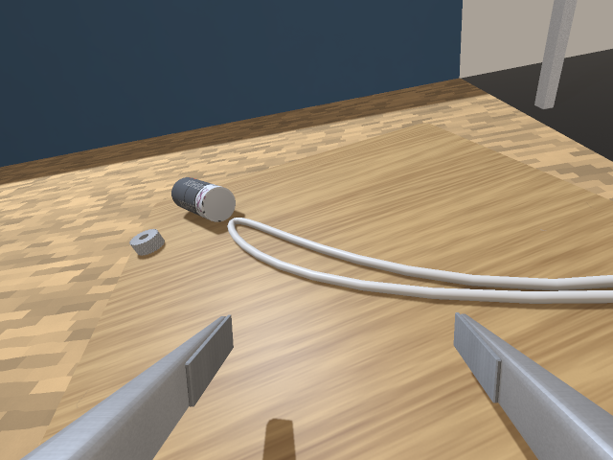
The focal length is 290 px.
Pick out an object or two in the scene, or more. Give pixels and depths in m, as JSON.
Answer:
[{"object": "battery", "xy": [204, 198], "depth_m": 0.273}, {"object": "gear", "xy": [147, 241], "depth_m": 0.272}]

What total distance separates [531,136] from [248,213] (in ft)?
0.981

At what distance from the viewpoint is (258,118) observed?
0.616 meters

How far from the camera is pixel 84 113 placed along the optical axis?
0.713m

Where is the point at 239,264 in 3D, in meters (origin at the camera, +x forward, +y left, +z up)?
(0.229, 0.048, -0.026)

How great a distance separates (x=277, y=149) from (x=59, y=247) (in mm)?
264

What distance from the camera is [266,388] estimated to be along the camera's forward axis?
14.4cm

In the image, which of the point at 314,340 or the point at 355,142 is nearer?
the point at 314,340

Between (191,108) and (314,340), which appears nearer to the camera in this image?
(314,340)

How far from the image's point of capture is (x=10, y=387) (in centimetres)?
19.4

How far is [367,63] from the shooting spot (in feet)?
1.881

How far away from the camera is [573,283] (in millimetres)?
132

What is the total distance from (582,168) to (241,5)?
59.5cm

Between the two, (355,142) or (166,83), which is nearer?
(355,142)

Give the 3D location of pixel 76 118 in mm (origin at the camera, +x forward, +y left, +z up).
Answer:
(722, 495, 245)

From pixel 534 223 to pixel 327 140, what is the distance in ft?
0.953

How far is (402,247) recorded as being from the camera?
7.69 inches

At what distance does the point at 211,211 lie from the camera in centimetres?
28.0
